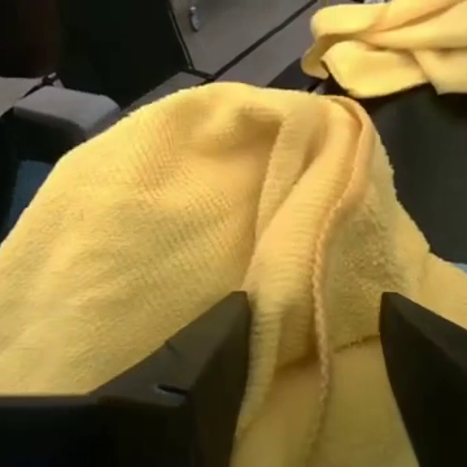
Input: tcp to the yellow towel located at (226, 196) along the approach axis, how far
[centimetres] Answer in JSON.
Output: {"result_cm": 2.5}
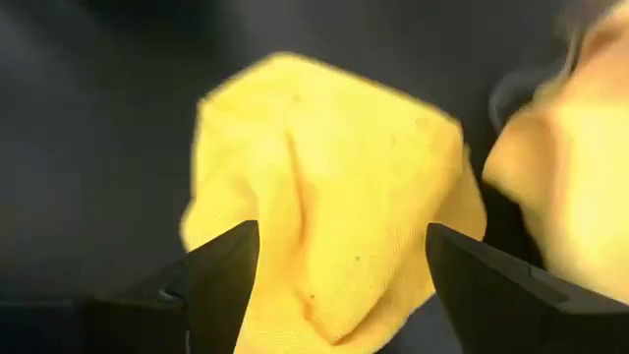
Input: tcp to the cloth located at (555, 165) along the approach axis, how far
[centimetres] Answer in JSON.
Output: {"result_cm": 2.9}
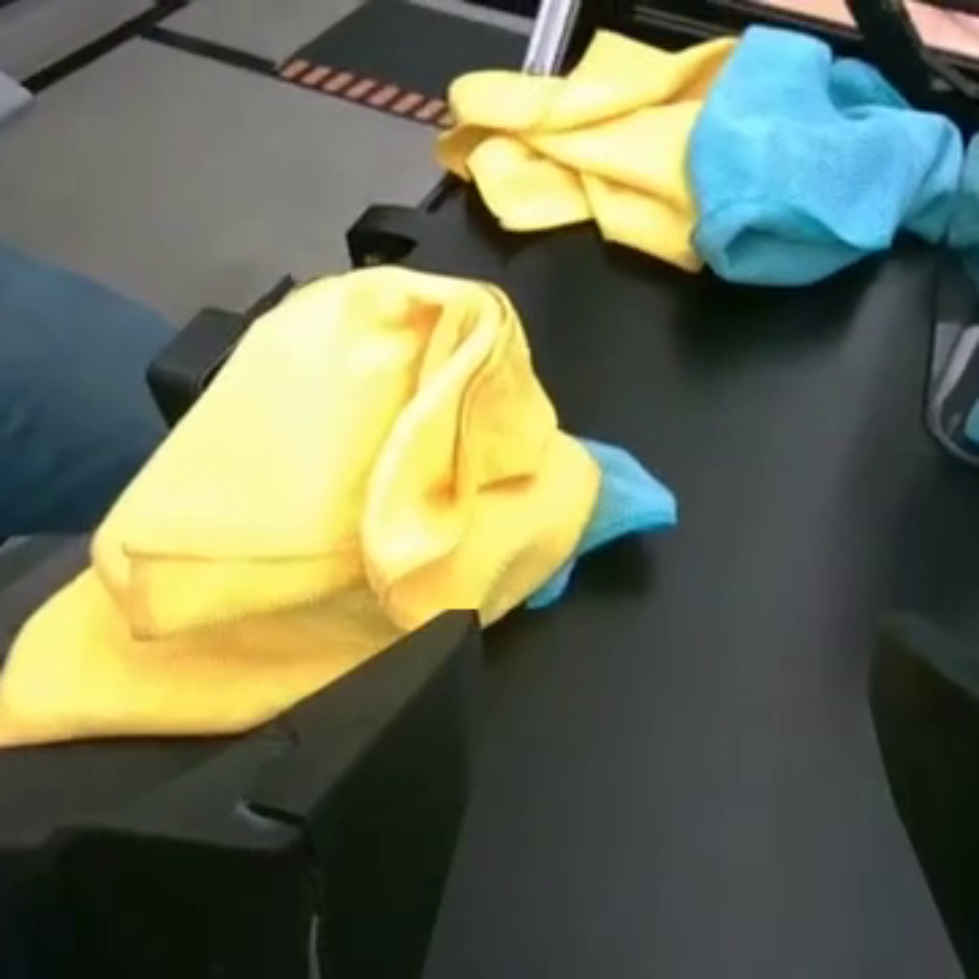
Input: tcp to the yellow towel located at (360, 499) along the approach axis, how far
[centimetres] Answer in JSON.
Output: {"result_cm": 16.6}
